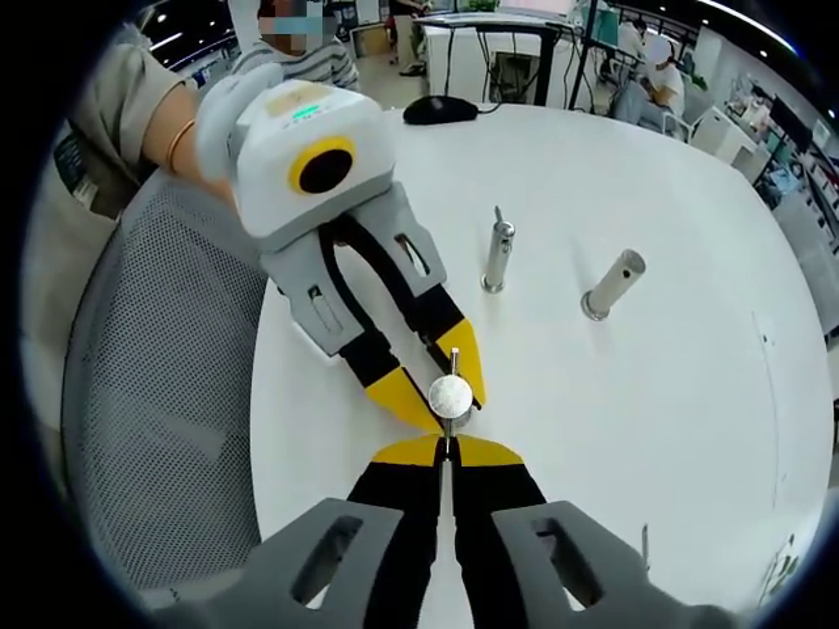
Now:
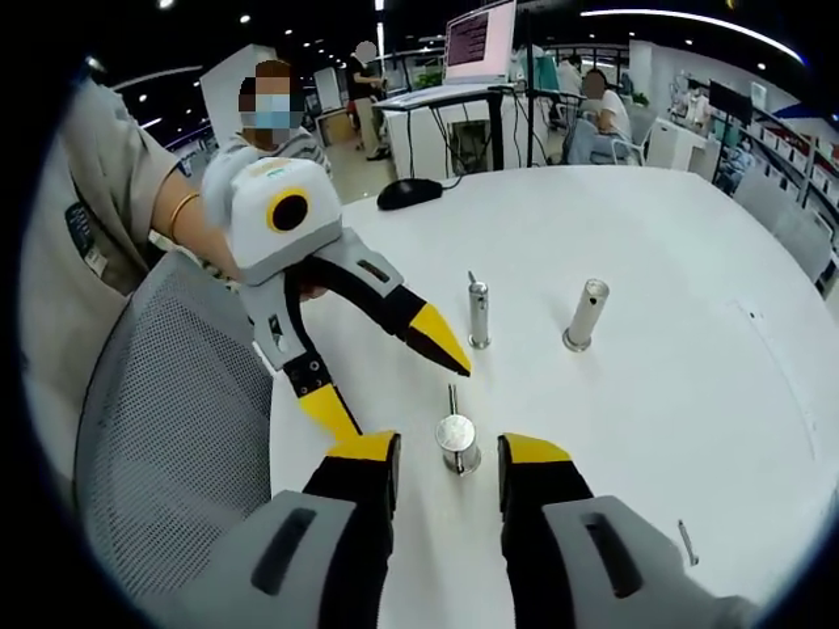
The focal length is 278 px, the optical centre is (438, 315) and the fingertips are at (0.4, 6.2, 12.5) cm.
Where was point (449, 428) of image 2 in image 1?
[445, 390]
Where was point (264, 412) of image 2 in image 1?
[253, 320]
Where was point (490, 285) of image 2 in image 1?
[517, 224]
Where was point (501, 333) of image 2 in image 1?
[517, 280]
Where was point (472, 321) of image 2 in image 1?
[489, 261]
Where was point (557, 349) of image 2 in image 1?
[573, 311]
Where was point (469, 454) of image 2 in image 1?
[460, 418]
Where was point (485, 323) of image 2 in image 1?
[503, 266]
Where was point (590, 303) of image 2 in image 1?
[622, 275]
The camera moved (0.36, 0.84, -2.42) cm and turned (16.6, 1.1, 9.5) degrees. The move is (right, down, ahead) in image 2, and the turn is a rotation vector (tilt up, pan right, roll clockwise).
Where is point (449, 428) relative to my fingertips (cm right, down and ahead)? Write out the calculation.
Match in image 1: (445, 390)
Lens distortion: too large to triangulate
Depth ~ 12.7 cm
Right of the camera ~ 0.6 cm
Down from the camera ~ 5.5 cm
Offset = (right, down, depth) - fingertips = (0.6, 5.5, 12.7) - (0.4, 6.2, 12.5) = (0.2, -0.7, 0.2) cm
If I closed now, would that point be between the fingertips? yes
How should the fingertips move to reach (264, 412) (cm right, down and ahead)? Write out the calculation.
Match in image 1: (253, 320)
Lens distortion: too large to triangulate
Depth ~ 22.8 cm
Right of the camera ~ -17.7 cm
Down from the camera ~ 9.8 cm
Offset = (right, down, depth) - fingertips = (-17.7, 9.8, 22.8) - (0.4, 6.2, 12.5) = (-18.1, 3.6, 10.3) cm
If I closed now, would that point be between the fingertips? no
